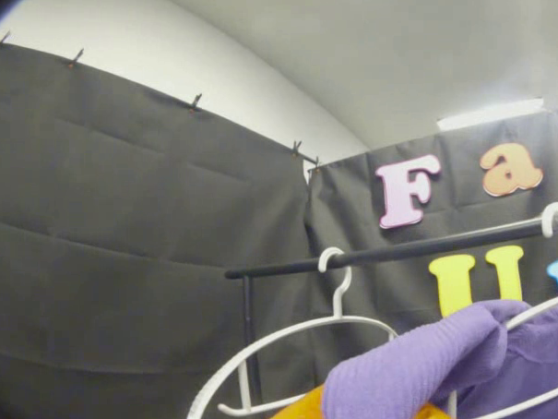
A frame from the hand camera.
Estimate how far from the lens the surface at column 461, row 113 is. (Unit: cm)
250.3 cm.
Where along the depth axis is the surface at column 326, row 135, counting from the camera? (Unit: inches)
101.1 in.
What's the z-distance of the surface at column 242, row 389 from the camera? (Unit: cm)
22.5 cm.
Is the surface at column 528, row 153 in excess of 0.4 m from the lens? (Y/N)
Y.
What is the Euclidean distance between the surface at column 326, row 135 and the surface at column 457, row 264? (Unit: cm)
200.1 cm.
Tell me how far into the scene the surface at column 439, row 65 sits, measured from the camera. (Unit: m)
2.035 m.
